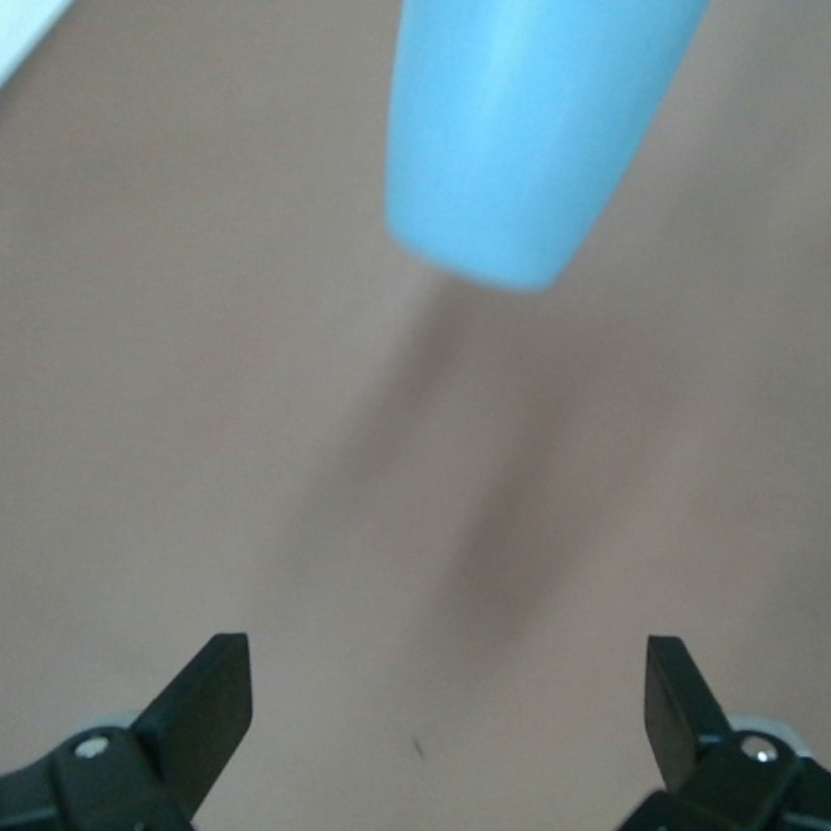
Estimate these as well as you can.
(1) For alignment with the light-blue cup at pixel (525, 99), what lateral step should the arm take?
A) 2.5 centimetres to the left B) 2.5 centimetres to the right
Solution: B
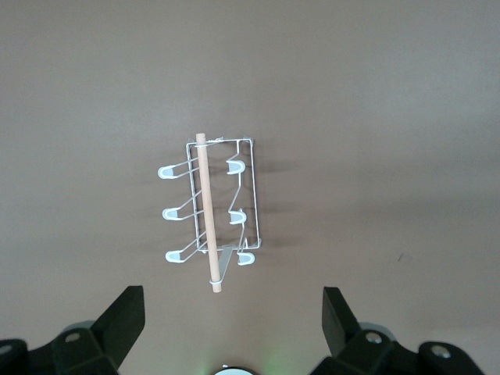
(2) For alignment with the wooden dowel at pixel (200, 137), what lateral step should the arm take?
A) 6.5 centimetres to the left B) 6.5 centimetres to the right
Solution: A
